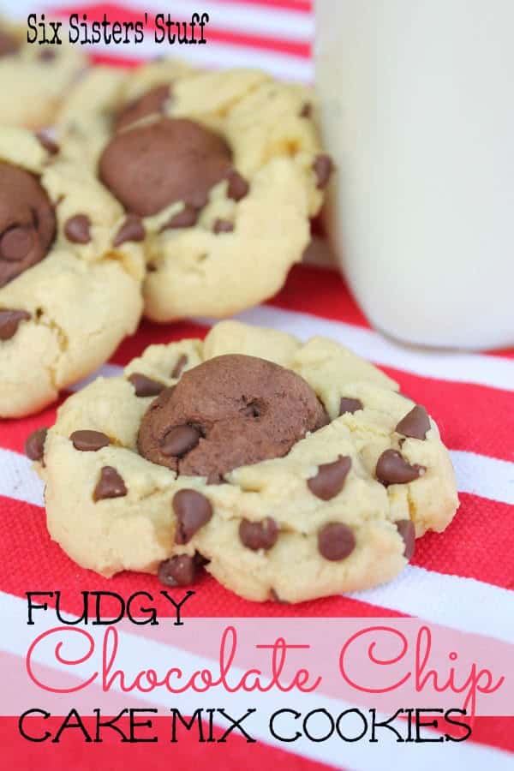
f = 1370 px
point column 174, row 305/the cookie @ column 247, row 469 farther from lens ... point column 174, row 305
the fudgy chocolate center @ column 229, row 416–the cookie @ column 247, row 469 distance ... 1.2 centimetres
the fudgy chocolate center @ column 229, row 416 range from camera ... 24.0 centimetres
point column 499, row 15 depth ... 24.2 centimetres
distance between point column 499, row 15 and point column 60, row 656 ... 13.4 centimetres
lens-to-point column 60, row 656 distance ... 23.0 centimetres
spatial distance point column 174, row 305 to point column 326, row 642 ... 8.6 centimetres
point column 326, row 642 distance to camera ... 22.9 centimetres
